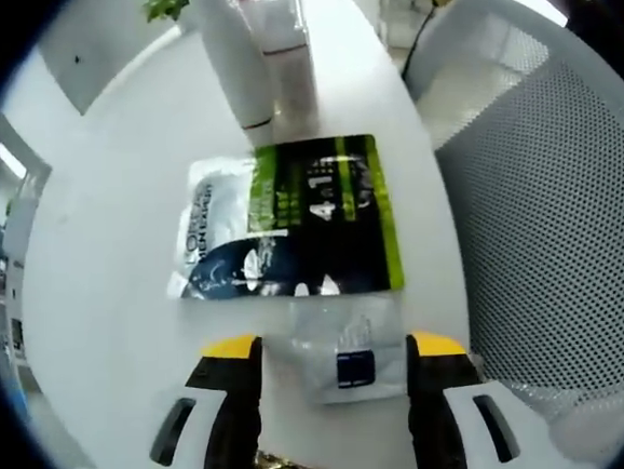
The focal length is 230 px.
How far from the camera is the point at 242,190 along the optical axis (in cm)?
16.5

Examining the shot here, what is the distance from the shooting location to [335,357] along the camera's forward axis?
0.117 metres

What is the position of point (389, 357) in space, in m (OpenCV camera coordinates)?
(0.044, 0.070, 0.113)

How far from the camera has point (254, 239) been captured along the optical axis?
0.148 meters

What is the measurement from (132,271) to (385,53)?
0.385m

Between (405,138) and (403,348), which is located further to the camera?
(405,138)

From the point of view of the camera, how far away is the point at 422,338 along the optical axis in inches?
3.39

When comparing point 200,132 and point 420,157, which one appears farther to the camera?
point 200,132

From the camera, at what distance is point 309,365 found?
117mm

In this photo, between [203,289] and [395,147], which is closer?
[203,289]

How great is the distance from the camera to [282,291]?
0.438ft

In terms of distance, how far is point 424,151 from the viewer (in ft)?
0.522

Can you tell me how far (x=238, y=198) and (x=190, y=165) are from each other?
75 mm

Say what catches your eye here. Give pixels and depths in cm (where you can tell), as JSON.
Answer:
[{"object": "white tube", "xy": [238, 61], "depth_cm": 9.7}, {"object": "grey mesh chair", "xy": [547, 190]}, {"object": "green packet", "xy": [331, 217], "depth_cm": 14.6}, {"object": "blue label", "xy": [350, 354], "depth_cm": 11.7}, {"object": "bottle", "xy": [288, 50], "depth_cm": 10.3}, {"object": "white table", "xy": [99, 298]}]

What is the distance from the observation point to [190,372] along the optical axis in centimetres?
12.3

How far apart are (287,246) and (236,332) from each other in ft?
0.209

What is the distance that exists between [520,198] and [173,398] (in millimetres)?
202

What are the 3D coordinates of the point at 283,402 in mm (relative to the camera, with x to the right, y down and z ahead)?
(-19, 100, 110)
